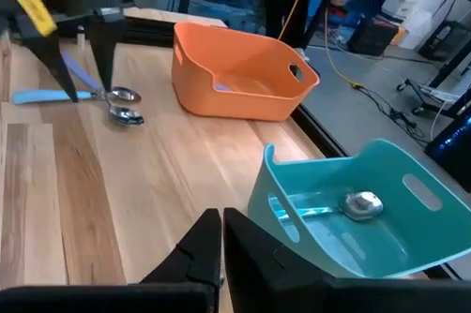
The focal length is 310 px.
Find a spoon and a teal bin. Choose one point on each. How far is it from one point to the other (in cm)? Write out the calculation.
Spoon: pixel (361, 206), depth ≈ 35.5 cm
Teal bin: pixel (426, 231), depth ≈ 32.5 cm
Offset across the image ≈ 5.9 cm
Depth offset = 35.5 - 32.5 = 3.0 cm
Total distance = √(offset across the image² + depth offset²) = √(5.9² + 3.0²) = 6.6 cm
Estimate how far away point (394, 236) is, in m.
0.354
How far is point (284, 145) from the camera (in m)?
0.439
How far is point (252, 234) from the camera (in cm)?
8.1
